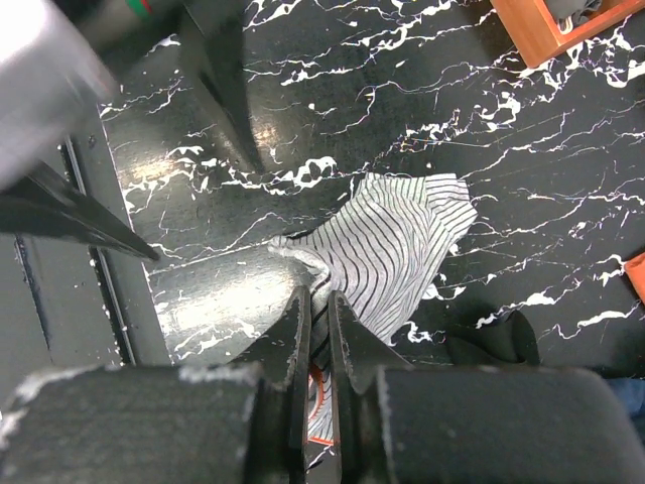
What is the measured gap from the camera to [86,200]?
0.665 ft

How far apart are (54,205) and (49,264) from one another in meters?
0.25

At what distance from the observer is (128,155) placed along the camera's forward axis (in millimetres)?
371

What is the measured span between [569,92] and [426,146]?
154mm

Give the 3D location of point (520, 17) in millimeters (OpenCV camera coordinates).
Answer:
(178, -210, 359)

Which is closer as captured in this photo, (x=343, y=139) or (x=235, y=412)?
(x=235, y=412)

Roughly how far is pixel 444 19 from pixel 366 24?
7.7 cm

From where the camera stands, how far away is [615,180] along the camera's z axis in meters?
0.39

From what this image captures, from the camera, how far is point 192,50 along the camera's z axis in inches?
6.29

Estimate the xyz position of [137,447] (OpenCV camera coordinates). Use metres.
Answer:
(-0.014, 0.015, 0.030)

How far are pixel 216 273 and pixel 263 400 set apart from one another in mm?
342

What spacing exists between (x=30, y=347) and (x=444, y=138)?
436 mm

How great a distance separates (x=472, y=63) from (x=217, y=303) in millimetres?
338

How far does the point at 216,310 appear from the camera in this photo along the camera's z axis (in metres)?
0.37

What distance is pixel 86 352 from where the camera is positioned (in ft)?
1.20

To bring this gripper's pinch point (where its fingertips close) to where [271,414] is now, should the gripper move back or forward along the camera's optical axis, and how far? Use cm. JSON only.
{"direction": "back", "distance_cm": 9.9}

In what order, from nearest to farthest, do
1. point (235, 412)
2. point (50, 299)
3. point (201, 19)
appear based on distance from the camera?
point (235, 412) < point (201, 19) < point (50, 299)

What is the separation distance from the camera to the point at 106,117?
0.37 meters

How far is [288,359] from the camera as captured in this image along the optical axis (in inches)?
3.27

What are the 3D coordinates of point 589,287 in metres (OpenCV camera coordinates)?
(0.258, 0.041, 0.384)

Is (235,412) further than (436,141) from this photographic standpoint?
No

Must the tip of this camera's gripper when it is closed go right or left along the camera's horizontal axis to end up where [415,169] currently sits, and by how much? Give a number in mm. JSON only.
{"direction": "right", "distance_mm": 87}

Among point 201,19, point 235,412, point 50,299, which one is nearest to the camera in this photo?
point 235,412

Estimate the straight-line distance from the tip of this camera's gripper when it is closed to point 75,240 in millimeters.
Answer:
123

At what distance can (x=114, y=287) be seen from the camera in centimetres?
37.5

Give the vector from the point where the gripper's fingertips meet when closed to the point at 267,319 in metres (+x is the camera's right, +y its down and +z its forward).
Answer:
(-0.054, 0.049, 0.225)
